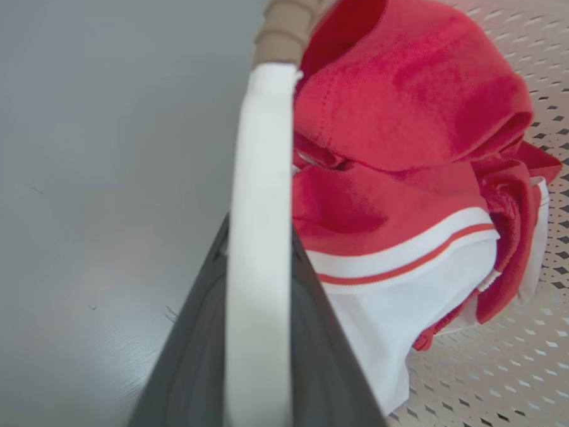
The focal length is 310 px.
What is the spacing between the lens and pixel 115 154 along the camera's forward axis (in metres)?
0.324

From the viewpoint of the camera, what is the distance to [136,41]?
0.322 meters

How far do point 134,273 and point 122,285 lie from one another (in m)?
0.016

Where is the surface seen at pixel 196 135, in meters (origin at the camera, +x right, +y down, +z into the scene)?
(-0.087, -0.077, 0.292)

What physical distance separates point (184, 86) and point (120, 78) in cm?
9.4

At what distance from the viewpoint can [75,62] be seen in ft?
1.021

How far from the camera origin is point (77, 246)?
0.969ft

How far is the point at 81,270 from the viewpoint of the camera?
0.954 ft

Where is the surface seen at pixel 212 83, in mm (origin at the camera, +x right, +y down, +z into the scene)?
(-68, -125, 282)

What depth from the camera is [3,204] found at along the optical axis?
0.301 meters

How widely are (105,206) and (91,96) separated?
13.1 centimetres

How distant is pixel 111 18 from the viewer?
319mm

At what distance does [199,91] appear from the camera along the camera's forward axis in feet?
0.951

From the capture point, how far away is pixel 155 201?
0.981 feet

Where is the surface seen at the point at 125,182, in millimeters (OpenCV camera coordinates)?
(-169, -33, 310)

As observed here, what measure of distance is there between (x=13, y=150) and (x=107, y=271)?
0.593 ft

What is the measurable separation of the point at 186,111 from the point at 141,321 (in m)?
0.209

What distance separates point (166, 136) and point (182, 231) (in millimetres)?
102
